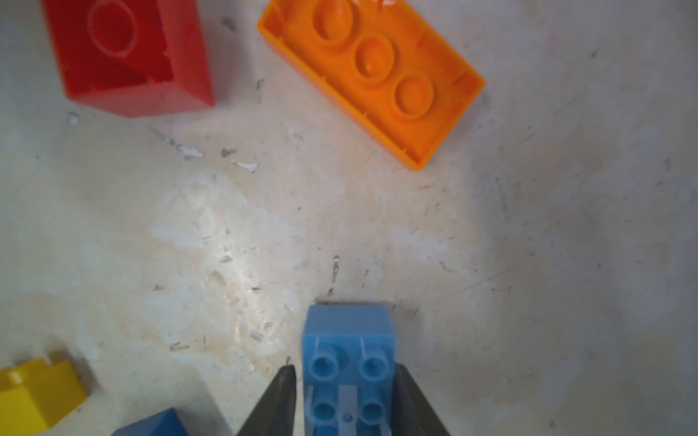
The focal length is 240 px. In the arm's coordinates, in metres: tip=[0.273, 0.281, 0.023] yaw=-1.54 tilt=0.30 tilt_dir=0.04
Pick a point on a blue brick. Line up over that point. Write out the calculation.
Blue brick: at (347, 325)
Where the gripper would land: (345, 370)
Gap right in the picture ≈ 0.001 m
Gap up in the picture ≈ 0.022 m
Picture right, in the arm's axes = (cos(yaw), sin(yaw)) = (cos(-1.54), sin(-1.54)) = (0.031, -1.000)
Picture up, in the arm's axes = (-sin(yaw), cos(yaw)) = (1.000, 0.031)
Move = gap right × picture right + gap up × picture up = 0.001 × (0.031, -1.000) + 0.022 × (1.000, 0.031) = (0.022, 0.000) m
Target = tip + move = (0.273, 0.281) + (0.022, 0.000) = (0.295, 0.281) m
Distance to move = √(0.022² + 0.000²) = 0.022 m
Already lined up (within 0.02 m)? 0.022 ≥ 0.02, so no
